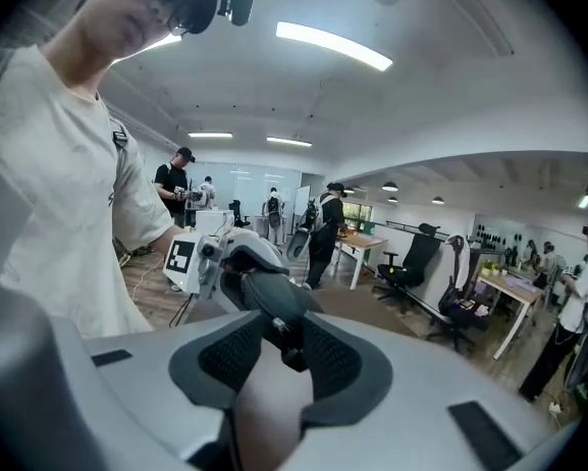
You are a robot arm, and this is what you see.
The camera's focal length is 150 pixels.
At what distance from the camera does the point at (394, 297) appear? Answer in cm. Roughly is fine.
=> 201 cm.
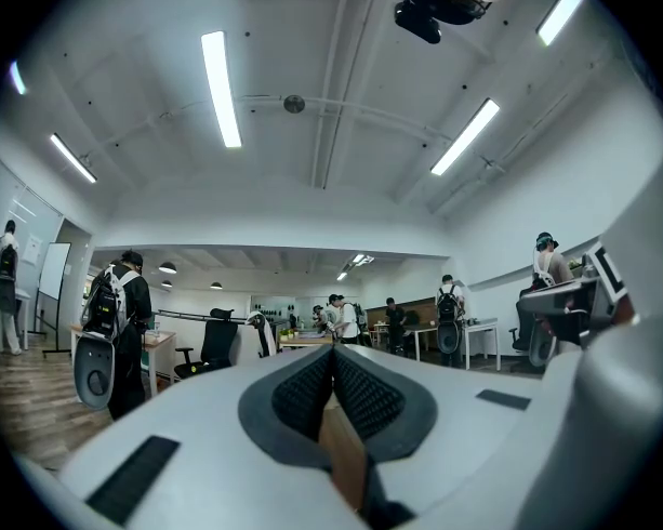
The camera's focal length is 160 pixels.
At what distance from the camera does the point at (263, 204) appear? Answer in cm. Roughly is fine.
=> 259 cm.
